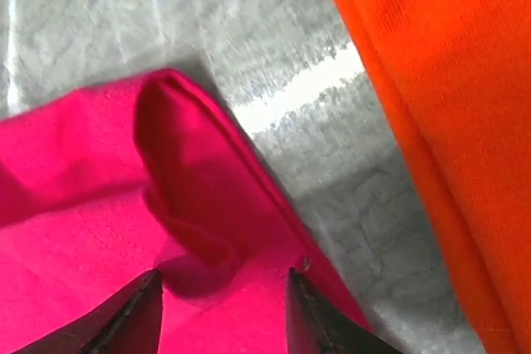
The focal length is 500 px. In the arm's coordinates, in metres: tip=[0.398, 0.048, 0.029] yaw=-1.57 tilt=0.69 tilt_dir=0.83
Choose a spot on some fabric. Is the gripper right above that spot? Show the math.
Fabric: at (494, 27)
Where the gripper would land: (236, 273)
Error right in the image ≈ 0.062 m
Error up in the image ≈ 0.074 m
Image right, in the arm's axes = (cos(yaw), sin(yaw)) = (cos(-1.57), sin(-1.57)) = (0.001, -1.000)
Image up, in the arm's axes = (-sin(yaw), cos(yaw)) = (1.000, 0.001)
Move = error right × image right + error up × image up = 0.062 × (0.001, -1.000) + 0.074 × (1.000, 0.001) = (0.074, -0.062) m
Target = tip + move = (0.398, 0.048) + (0.074, -0.062) = (0.472, -0.014) m
Distance to move = √(0.074² + (-0.062)²) = 0.097 m
Lined up (within 0.02 m)? 0.097 ≥ 0.02, so no
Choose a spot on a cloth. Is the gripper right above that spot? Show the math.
Cloth: at (106, 185)
Where the gripper would land: (236, 273)
Error right in the image ≈ -0.049 m
Error up in the image ≈ 0.021 m
Image right, in the arm's axes = (cos(yaw), sin(yaw)) = (cos(-1.57), sin(-1.57)) = (0.001, -1.000)
Image up, in the arm's axes = (-sin(yaw), cos(yaw)) = (1.000, 0.001)
Move = error right × image right + error up × image up = -0.049 × (0.001, -1.000) + 0.021 × (1.000, 0.001) = (0.021, 0.049) m
Target = tip + move = (0.398, 0.048) + (0.021, 0.049) = (0.419, 0.097) m
Distance to move = √(0.021² + 0.049²) = 0.053 m
Lined up (within 0.02 m)? 0.053 ≥ 0.02, so no
